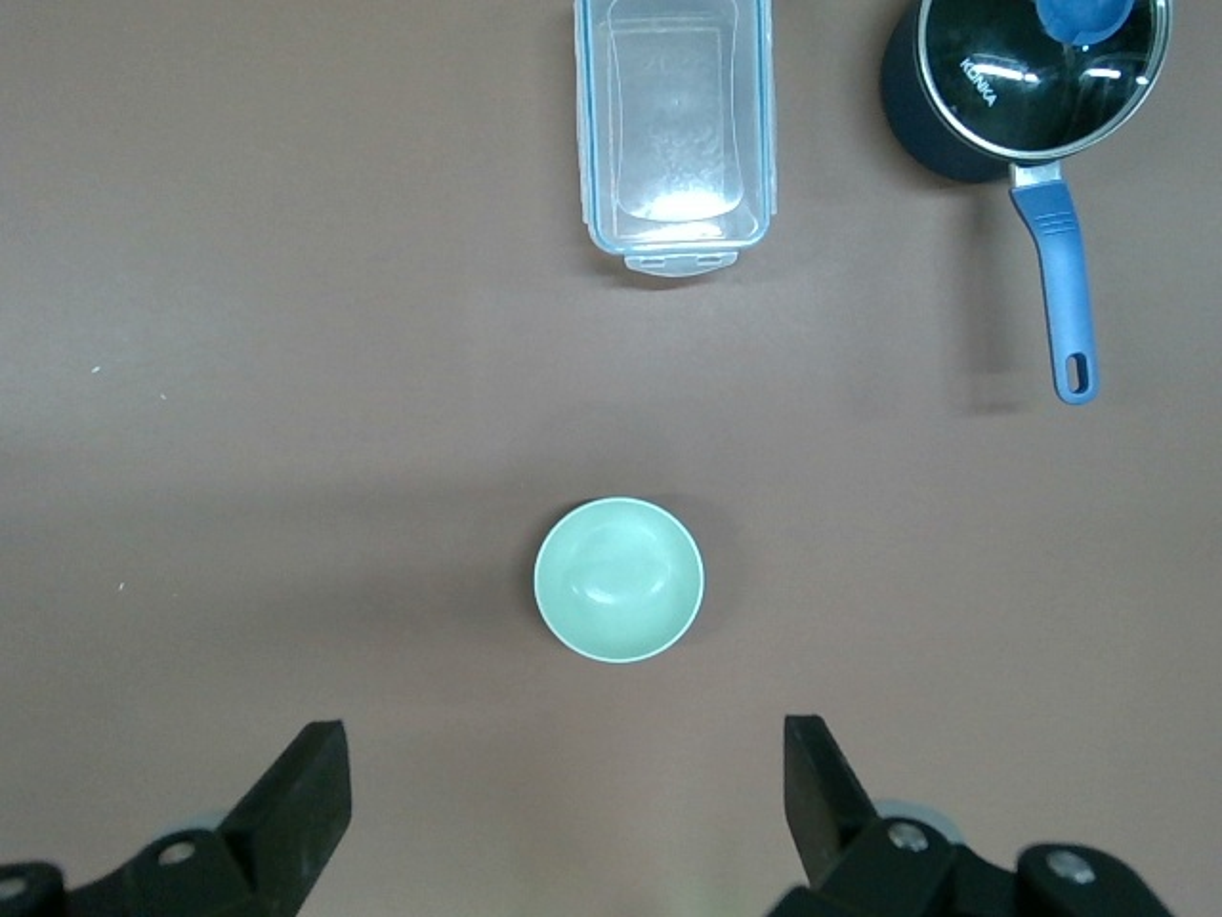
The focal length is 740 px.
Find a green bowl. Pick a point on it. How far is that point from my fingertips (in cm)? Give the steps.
Where the fingertips would meet: pixel (567, 730), depth ≈ 16.4 cm
Green bowl: pixel (617, 568), depth ≈ 63.4 cm
Ahead = object depth - fingertip depth = 63.4 - 16.4 = 47.0 cm
Right of the fingertips ≈ 1.2 cm
Down from the fingertips ≈ 3.2 cm
Straight-line distance = sqrt(ahead^2 + right^2 + down^2) = sqrt(47.0^2 + 1.2^2 + 3.2^2) = 47.1 cm
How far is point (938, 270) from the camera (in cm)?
60.7
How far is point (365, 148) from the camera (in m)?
0.595
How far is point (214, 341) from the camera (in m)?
0.615
